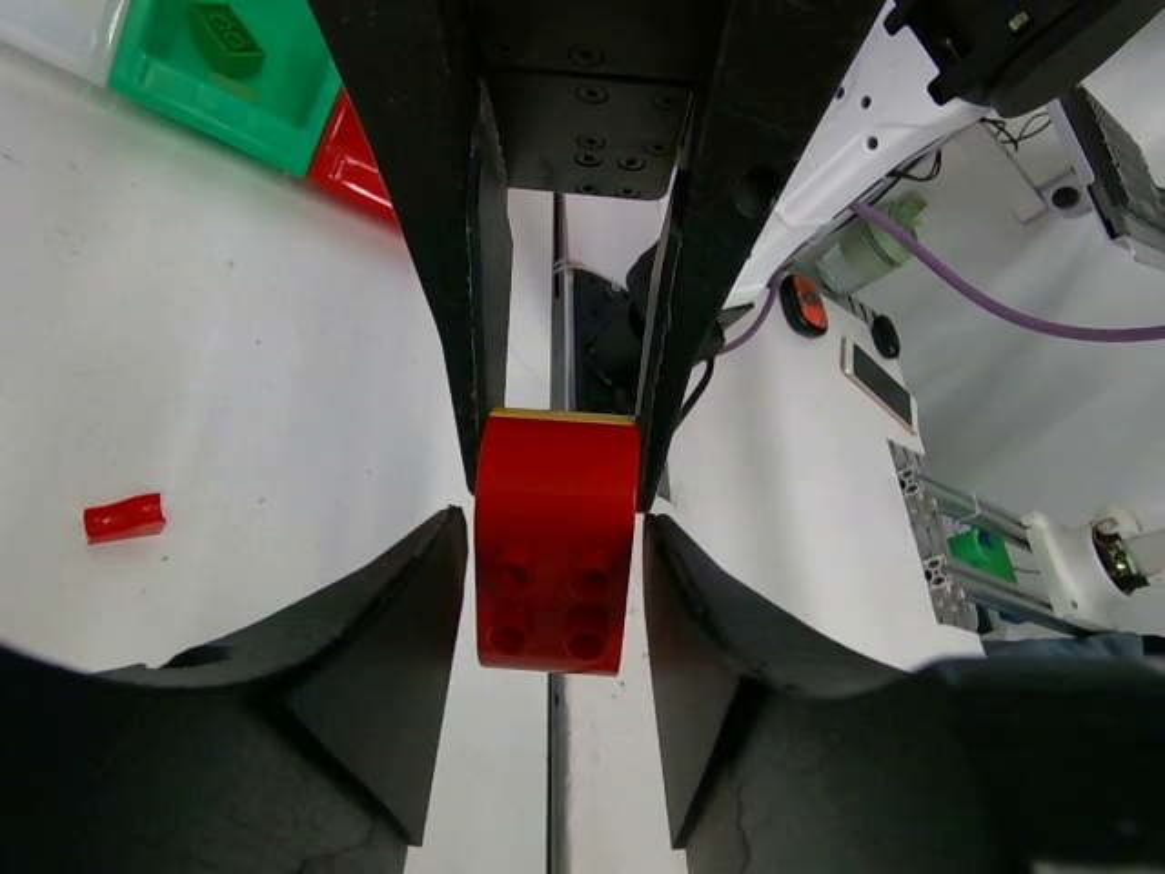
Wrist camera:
**Along the camera's left-right direction, which way would the red lego brick located at (556, 474) have to move to get farther from the green brick located at (221, 35): right or left?**
Right

**For an observer opposite the camera and looking at it, does the red lego brick located at (556, 474) appear to the right of the green brick located at (221, 35)?**
No

